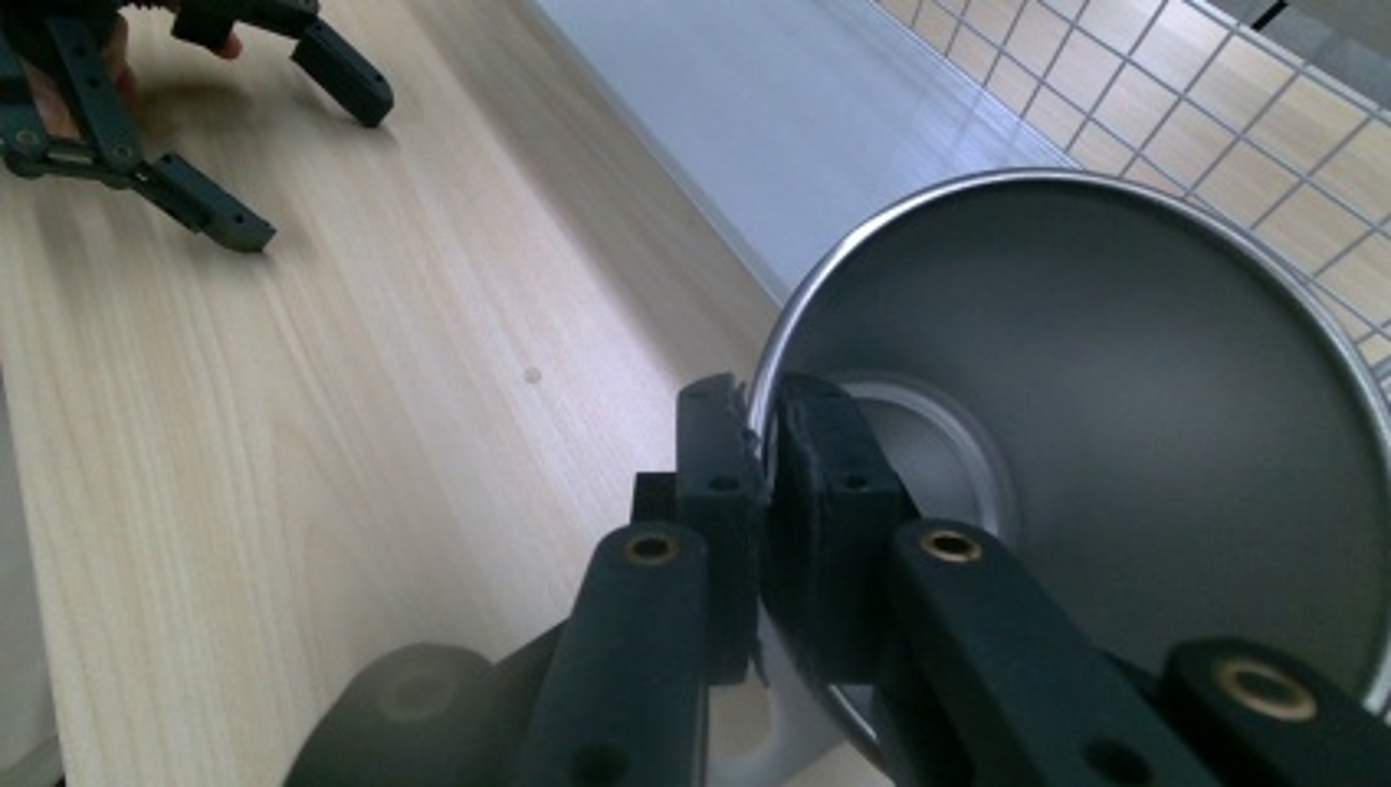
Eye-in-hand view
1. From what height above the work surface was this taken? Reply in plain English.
It's 210 mm up.
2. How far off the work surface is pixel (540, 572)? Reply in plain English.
Its height is 0 mm.
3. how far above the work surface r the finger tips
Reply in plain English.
The tips are 112 mm up.
